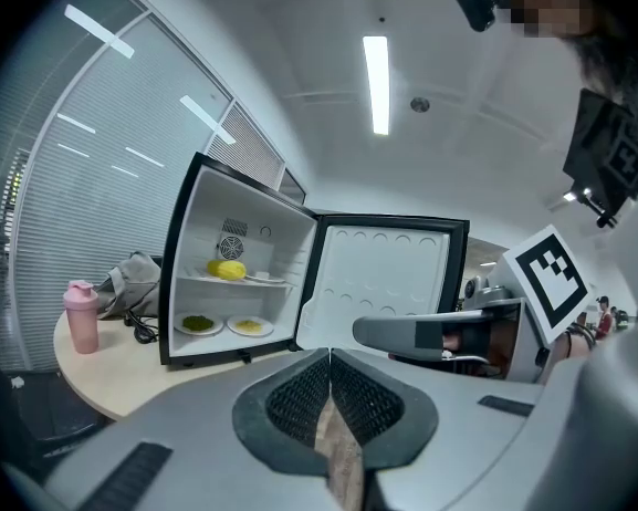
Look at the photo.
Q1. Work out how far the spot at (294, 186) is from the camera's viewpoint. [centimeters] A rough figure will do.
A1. around 268 centimeters

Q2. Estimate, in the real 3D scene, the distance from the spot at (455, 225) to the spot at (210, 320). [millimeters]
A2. around 708 millimeters

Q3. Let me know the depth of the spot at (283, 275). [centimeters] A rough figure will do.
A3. around 60 centimeters

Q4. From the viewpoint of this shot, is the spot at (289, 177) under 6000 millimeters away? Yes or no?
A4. yes

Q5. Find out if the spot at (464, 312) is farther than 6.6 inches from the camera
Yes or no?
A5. no

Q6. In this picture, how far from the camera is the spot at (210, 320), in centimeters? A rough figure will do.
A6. around 45 centimeters

